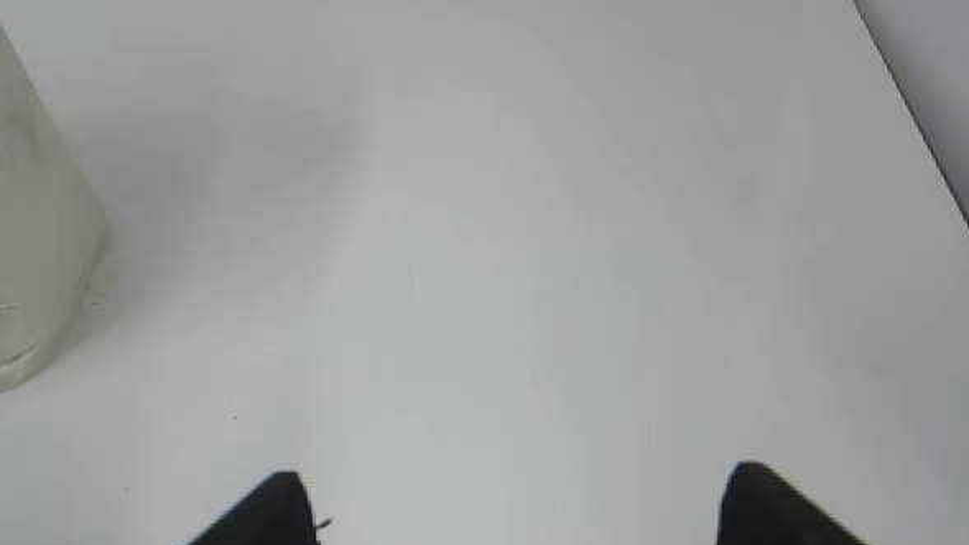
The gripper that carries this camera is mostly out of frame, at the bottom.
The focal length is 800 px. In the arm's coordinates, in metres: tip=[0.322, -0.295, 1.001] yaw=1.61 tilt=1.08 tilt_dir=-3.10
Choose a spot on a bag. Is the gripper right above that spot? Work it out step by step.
Bag: pixel (33, 247)
Where the gripper would land: below the image
Offset right in the image ≈ -0.219 m
Offset up in the image ≈ 0.223 m
Image right, in the arm's axes = (cos(yaw), sin(yaw)) = (cos(1.61), sin(1.61)) = (-0.039, 0.999)
Image up, in the arm's axes = (-sin(yaw), cos(yaw)) = (-0.999, -0.039)
Move = offset right · image right + offset up · image up = -0.219 · (-0.039, 0.999) + 0.223 · (-0.999, -0.039) = (-0.214, -0.227) m
Target = tip + move = (0.322, -0.295) + (-0.214, -0.227) = (0.108, -0.522) m
Distance to move = √((-0.214)² + (-0.227)²) = 0.312 m
Lined up (within 0.02 m)? 0.312 ≥ 0.02, so no
